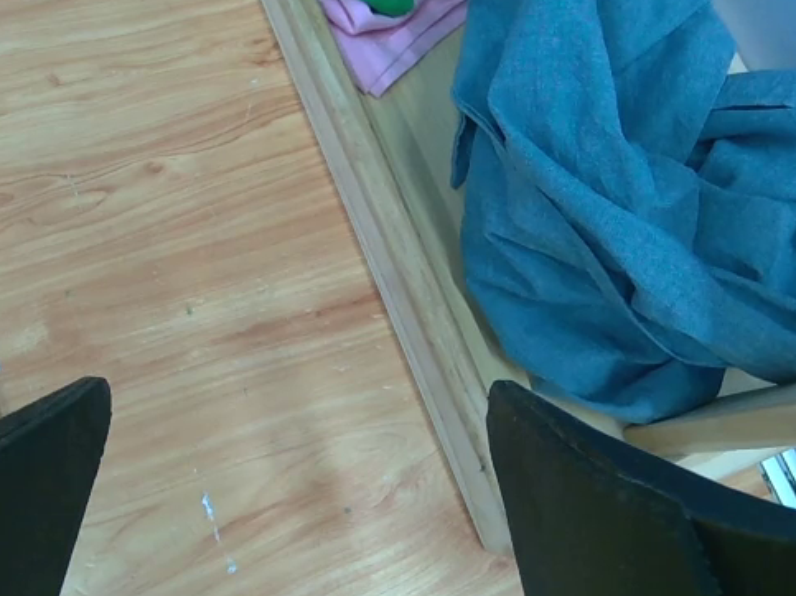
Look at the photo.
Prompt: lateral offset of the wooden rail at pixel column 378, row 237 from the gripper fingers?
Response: right by 3.5 cm

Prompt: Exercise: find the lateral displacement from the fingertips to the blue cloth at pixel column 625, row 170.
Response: right by 12.6 cm

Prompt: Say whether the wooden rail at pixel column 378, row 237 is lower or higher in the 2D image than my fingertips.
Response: higher

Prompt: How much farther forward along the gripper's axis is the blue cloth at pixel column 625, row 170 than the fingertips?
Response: about 12.4 cm

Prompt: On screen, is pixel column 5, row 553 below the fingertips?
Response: yes

